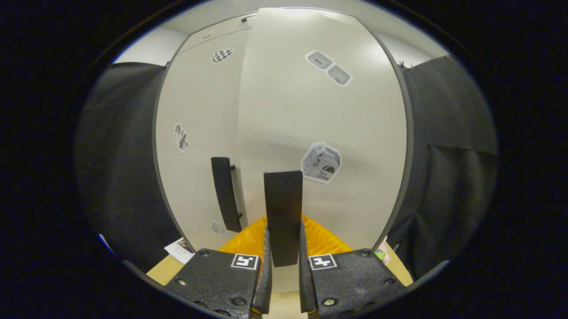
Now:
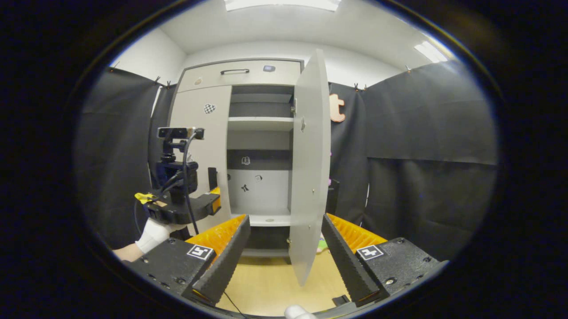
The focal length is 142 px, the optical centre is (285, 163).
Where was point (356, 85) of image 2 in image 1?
[401, 63]
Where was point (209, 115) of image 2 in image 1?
[221, 63]
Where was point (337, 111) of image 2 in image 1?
hidden
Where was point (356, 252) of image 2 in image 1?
on the gripper
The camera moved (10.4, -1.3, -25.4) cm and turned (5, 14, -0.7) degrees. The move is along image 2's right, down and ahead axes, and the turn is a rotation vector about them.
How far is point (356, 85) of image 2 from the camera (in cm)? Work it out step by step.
Match in image 1: (401, 63)
Lens distortion: too large to triangulate
Depth by eye ≈ 106.7 cm
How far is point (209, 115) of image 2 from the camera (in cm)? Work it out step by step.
Match in image 1: (221, 63)
Lens distortion: too large to triangulate
Depth by eye ≈ 42.6 cm
